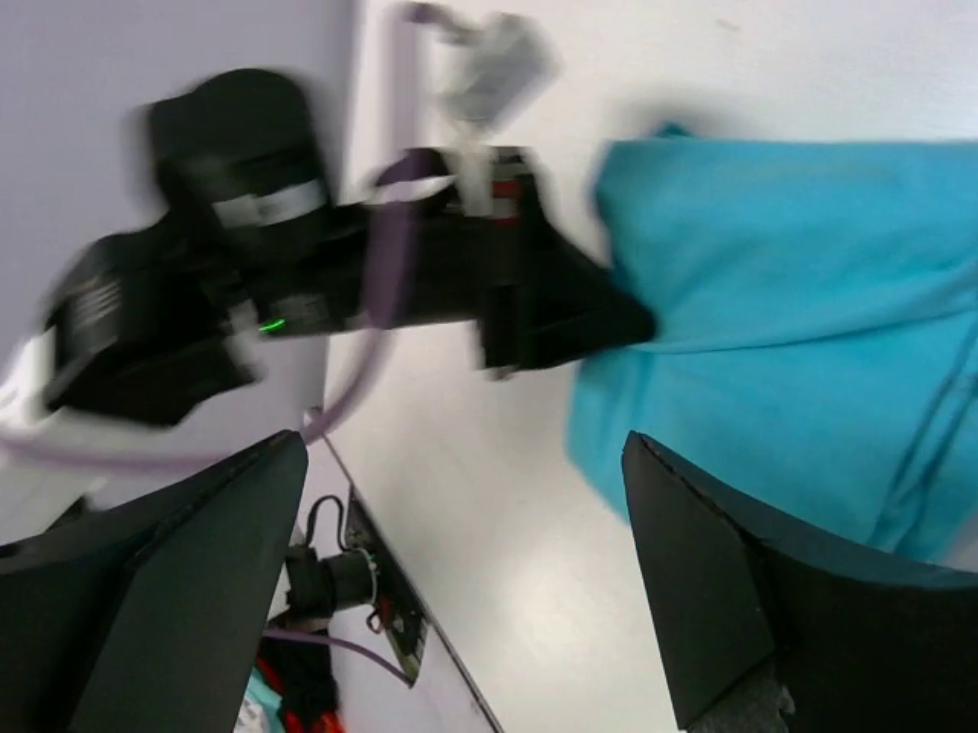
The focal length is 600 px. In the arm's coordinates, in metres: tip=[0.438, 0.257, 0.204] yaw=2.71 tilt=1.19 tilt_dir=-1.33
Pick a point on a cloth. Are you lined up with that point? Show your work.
Cloth: pixel (803, 271)
Where the gripper would land if lowered straight down: (822, 402)
Offset right in the picture ≈ -0.002 m
Offset up in the picture ≈ 0.052 m
Picture right, in the arm's axes = (cos(yaw), sin(yaw)) = (cos(2.71), sin(2.71)) = (-0.908, 0.418)
Picture up, in the arm's axes = (-sin(yaw), cos(yaw)) = (-0.418, -0.908)
Move = offset right × picture right + offset up × picture up = -0.002 × (-0.908, 0.418) + 0.052 × (-0.418, -0.908) = (-0.020, -0.048) m
Target = tip + move = (0.438, 0.257) + (-0.020, -0.048) = (0.418, 0.209) m
Length of the move = √((-0.020)² + (-0.048)²) = 0.052 m
Lined up (within 0.02 m)? 0.052 ≥ 0.02, so no
